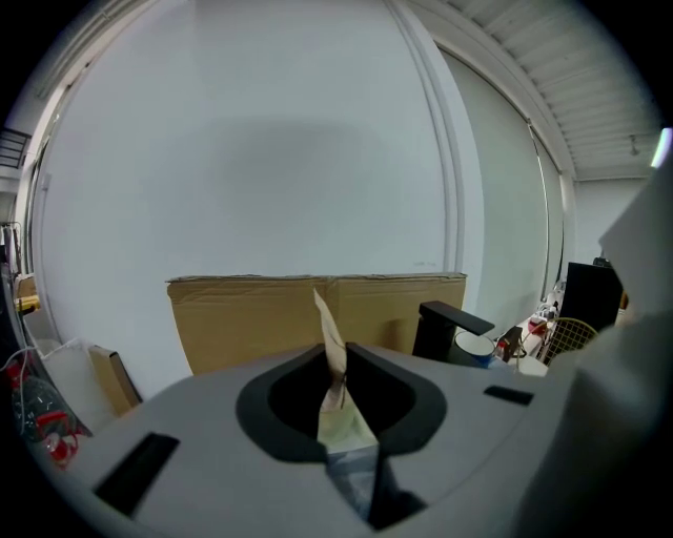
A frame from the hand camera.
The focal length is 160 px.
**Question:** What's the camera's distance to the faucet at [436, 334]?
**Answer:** 19.2 centimeters.

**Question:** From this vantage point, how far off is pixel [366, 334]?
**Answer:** 27.3 centimeters.

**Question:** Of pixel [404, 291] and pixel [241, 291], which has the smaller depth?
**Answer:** Pixel [241, 291].

